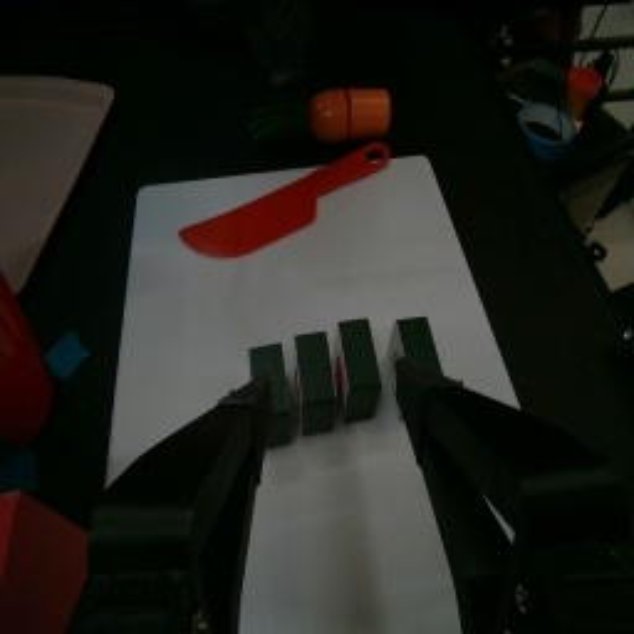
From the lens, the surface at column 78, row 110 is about 37.2 cm away.
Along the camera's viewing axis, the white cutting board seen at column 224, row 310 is 27.9 cm out.
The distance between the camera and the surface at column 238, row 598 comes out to 10.3 cm.
